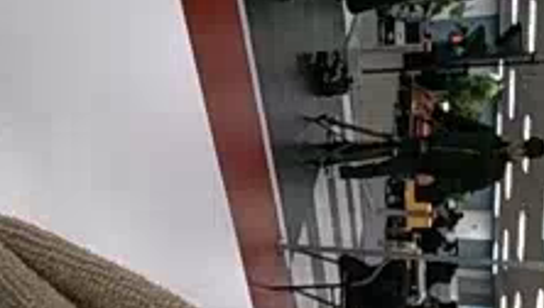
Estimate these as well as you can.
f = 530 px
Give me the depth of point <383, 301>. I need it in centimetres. 338.5
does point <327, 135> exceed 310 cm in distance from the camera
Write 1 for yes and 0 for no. 1
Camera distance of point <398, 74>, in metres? 6.586
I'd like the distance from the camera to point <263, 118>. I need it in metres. 3.236
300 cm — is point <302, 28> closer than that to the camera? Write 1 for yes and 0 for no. 0
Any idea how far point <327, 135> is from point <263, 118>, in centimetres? 171.3
